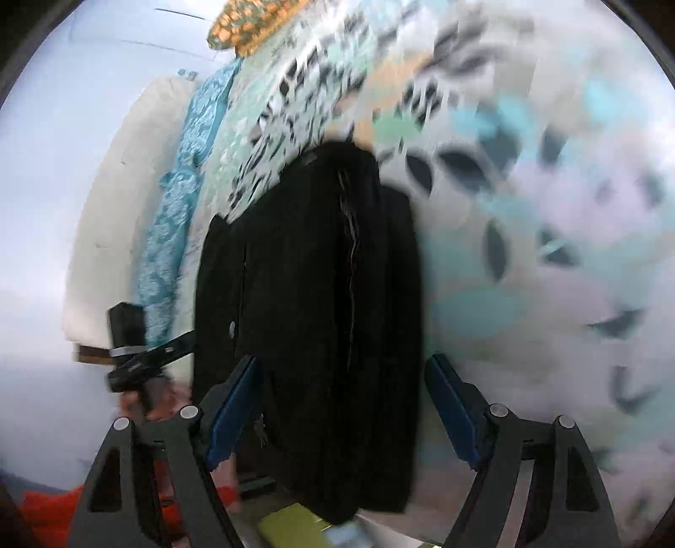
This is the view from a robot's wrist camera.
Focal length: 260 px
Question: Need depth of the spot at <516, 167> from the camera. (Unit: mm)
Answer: 96

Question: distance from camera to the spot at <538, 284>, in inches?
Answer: 3.4

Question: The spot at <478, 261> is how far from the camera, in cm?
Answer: 10.8

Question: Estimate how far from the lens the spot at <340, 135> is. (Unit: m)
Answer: 0.217

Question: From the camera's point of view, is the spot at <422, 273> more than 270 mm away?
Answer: no

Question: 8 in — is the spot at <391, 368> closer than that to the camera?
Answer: yes

